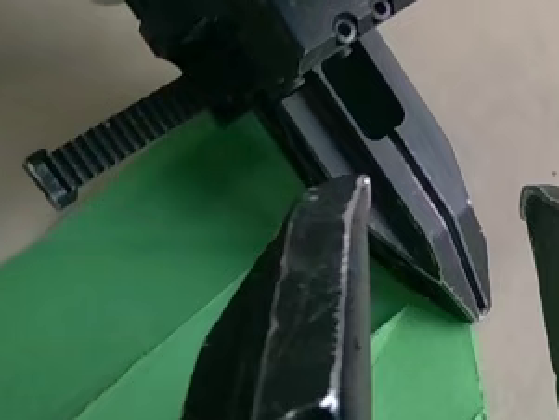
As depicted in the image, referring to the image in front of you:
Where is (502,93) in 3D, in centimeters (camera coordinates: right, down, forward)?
(6.8, -3.5, 21.3)

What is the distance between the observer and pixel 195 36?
0.521 ft

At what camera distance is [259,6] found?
14.1 cm

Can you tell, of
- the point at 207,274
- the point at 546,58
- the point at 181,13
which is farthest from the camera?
the point at 546,58

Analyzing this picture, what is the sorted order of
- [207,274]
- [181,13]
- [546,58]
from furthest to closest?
1. [546,58]
2. [207,274]
3. [181,13]

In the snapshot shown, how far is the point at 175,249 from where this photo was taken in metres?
0.188

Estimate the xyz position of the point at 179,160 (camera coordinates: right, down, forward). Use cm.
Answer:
(-2.6, -1.4, 20.1)

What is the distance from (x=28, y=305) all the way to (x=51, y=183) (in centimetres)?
3.7

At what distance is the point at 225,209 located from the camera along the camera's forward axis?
19.4 centimetres

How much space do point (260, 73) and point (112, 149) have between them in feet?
0.117

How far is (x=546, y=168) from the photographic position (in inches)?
7.82

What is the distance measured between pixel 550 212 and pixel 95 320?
0.388ft

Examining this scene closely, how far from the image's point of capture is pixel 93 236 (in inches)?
7.48

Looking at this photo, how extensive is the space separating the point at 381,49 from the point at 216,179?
58 mm

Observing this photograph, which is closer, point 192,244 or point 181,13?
point 181,13

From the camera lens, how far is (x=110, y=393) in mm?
170

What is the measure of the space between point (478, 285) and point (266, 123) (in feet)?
0.208

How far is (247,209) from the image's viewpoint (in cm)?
19.4

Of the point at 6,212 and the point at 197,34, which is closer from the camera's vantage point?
the point at 197,34

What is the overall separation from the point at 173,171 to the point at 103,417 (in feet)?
0.206

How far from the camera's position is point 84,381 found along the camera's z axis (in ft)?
0.564

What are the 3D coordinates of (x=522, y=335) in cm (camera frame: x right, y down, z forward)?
(5.9, 3.1, 17.4)
